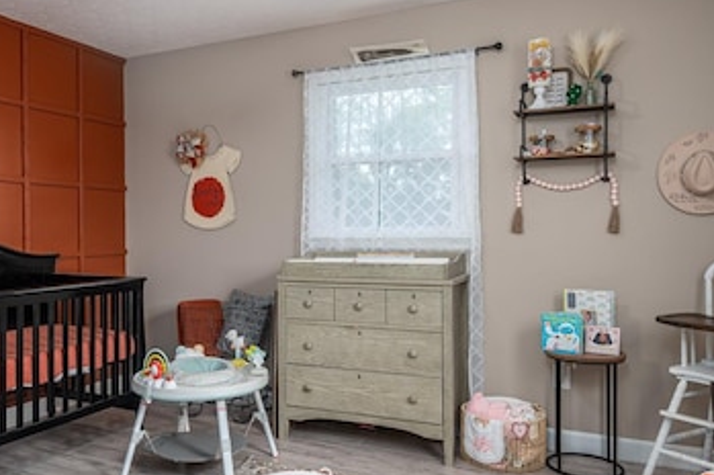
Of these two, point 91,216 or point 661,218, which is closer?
point 661,218

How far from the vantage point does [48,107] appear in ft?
12.7

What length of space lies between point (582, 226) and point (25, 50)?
137 inches

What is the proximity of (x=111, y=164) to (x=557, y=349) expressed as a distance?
325cm

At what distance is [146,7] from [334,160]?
1435mm

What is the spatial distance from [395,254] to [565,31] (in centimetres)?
149

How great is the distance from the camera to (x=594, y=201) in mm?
3362

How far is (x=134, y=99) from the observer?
4490 mm

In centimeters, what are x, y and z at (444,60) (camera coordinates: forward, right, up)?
(359, 49, 101)

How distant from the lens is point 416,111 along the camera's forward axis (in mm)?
3687

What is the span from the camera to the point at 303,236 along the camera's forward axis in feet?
12.9

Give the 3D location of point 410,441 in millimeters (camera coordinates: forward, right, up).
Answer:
(3446, 277, -1116)

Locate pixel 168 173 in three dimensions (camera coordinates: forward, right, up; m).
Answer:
(4.40, -1.39, 0.47)

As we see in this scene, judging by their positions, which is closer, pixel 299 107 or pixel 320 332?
pixel 320 332

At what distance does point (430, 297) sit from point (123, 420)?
205 centimetres

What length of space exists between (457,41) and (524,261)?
50.9 inches

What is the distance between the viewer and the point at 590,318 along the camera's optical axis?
3219 mm

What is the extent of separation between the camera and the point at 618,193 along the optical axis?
10.9ft

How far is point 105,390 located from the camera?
3276 mm

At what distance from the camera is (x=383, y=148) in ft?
12.3

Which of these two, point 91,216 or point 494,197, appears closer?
point 494,197
